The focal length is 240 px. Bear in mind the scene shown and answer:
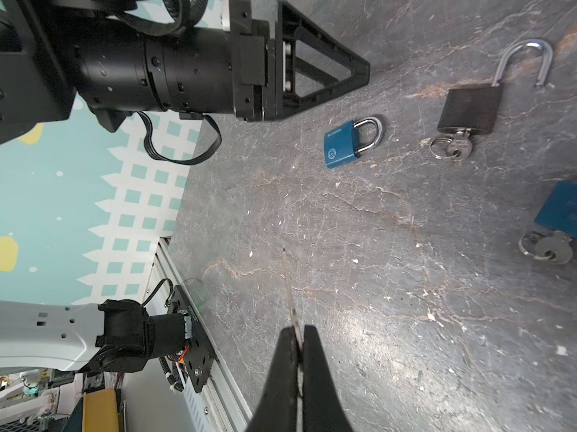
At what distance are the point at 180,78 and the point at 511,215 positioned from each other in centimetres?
23.5

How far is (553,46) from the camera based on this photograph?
0.458 ft

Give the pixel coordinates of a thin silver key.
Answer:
(291, 295)

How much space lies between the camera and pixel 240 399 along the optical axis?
32.8cm

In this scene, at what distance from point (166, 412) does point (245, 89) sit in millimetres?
574

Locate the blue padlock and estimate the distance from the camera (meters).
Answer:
(342, 144), 0.236 meters

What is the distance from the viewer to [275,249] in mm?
314

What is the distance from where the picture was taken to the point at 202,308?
1.451 feet

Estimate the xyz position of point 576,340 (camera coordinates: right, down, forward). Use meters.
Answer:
(0.151, 0.061, 0.122)

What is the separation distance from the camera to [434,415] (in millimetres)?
165

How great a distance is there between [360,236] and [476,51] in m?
0.162

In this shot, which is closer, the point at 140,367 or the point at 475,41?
the point at 475,41

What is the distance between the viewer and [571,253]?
123mm

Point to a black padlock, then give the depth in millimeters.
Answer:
(471,108), 159 millimeters

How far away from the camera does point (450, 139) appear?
0.175 m

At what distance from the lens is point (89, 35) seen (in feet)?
0.520

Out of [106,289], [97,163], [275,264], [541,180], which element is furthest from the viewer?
[106,289]

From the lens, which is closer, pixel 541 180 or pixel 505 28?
pixel 541 180

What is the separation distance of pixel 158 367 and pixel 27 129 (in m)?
0.538

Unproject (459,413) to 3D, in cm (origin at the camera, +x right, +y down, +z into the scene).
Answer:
(11.0, 11.9, 15.5)
